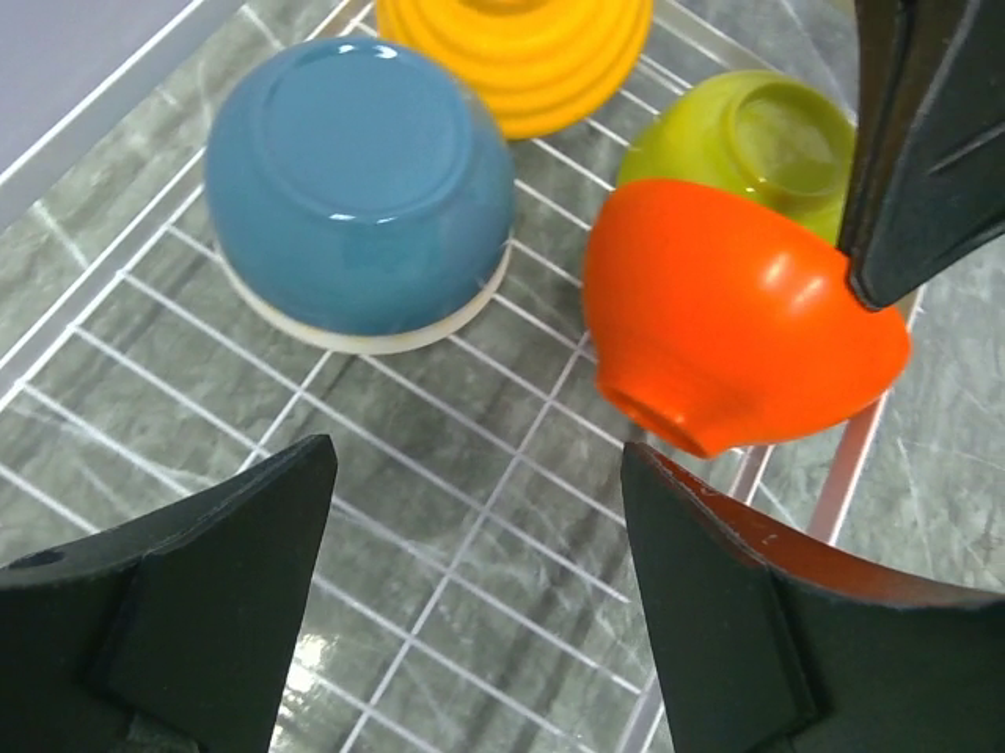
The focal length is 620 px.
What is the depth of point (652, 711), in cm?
26.7
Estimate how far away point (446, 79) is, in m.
0.21
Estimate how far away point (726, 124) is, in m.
0.24
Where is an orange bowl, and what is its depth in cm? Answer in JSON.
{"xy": [734, 338], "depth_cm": 17.0}
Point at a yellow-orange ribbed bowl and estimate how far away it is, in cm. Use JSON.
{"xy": [545, 61], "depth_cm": 25.0}
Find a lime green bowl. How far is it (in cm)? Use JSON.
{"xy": [756, 134], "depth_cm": 24.7}
